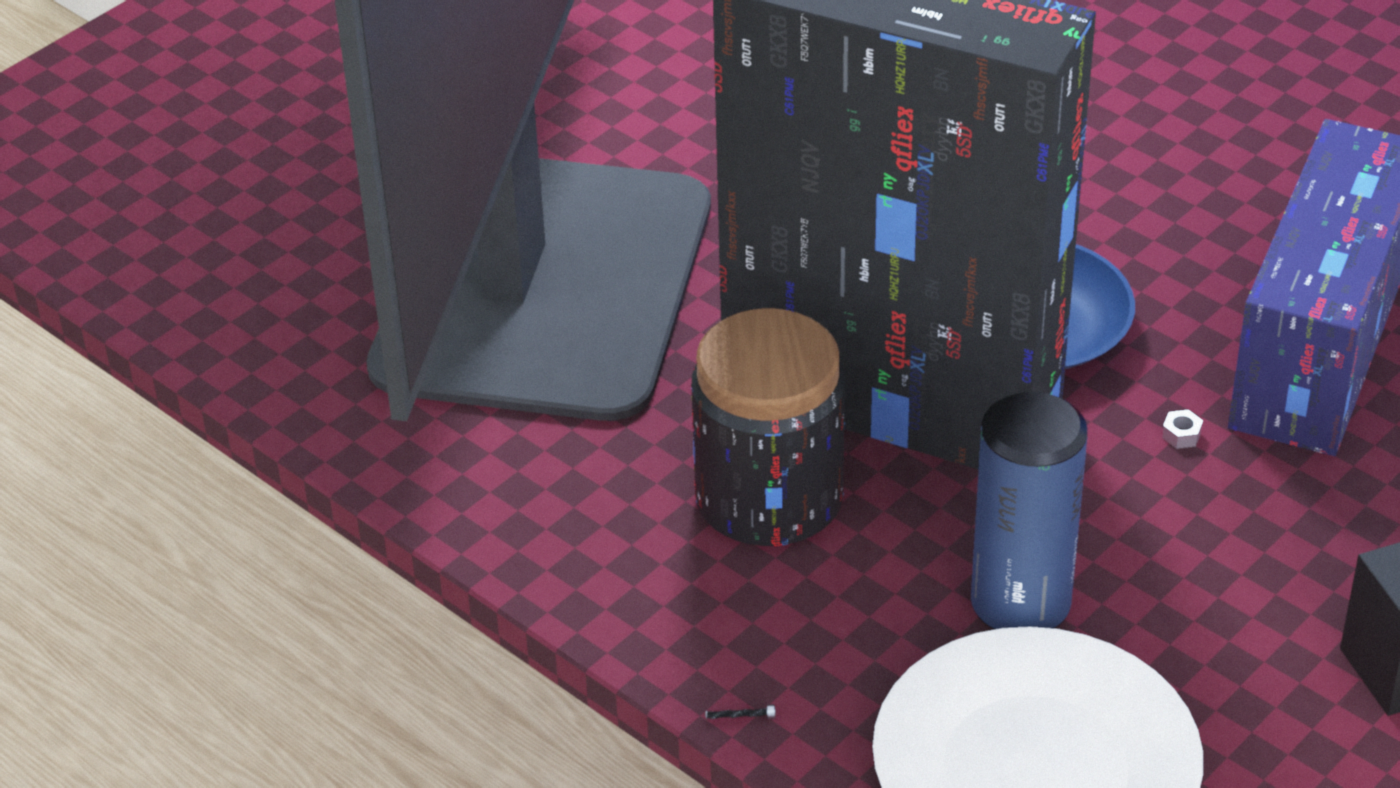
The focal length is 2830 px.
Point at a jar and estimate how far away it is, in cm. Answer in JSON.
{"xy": [768, 427], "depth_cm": 147.7}
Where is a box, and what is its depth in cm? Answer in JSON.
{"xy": [1322, 293], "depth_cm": 153.9}
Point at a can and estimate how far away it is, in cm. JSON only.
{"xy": [1028, 511], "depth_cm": 142.1}
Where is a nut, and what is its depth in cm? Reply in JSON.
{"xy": [1182, 423], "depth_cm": 159.9}
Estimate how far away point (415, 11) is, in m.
1.34
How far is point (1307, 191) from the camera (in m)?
1.60
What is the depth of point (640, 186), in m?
1.76
